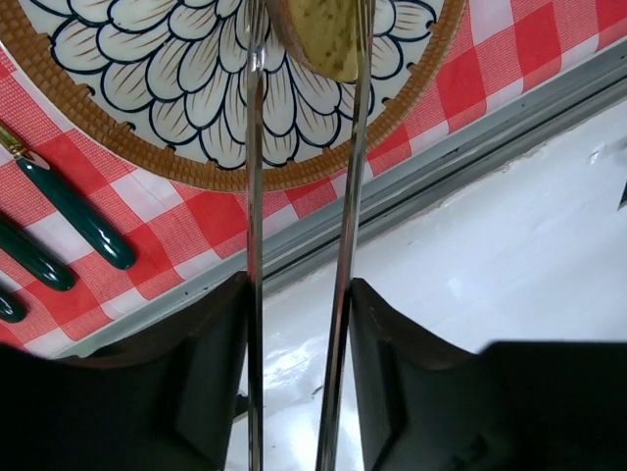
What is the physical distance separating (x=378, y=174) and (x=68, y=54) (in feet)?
0.58

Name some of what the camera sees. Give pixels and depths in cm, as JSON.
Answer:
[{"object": "red checked cloth", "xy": [185, 235], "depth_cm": 23.7}, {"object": "patterned plate", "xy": [167, 60], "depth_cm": 18.2}, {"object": "bread", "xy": [329, 33], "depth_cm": 14.7}]

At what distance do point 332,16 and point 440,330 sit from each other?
33.4 cm

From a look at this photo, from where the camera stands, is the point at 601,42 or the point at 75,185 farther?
the point at 601,42

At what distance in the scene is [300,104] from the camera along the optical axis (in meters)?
0.21

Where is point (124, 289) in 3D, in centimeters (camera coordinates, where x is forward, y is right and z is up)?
(24.3, -12.0, -3.2)

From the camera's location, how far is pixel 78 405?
4.9 centimetres

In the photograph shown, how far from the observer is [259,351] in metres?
0.14

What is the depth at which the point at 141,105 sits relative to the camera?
0.18 metres

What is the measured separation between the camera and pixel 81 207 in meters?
0.21

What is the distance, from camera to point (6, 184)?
19.6cm

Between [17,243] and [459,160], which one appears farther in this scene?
[459,160]

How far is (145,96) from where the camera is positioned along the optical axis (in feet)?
0.60

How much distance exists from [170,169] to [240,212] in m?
0.06

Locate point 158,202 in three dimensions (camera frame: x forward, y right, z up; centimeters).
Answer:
(22.6, -9.1, 2.1)

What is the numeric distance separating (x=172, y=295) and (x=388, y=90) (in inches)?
7.42

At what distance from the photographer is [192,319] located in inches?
3.76

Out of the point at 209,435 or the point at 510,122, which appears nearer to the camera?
the point at 209,435
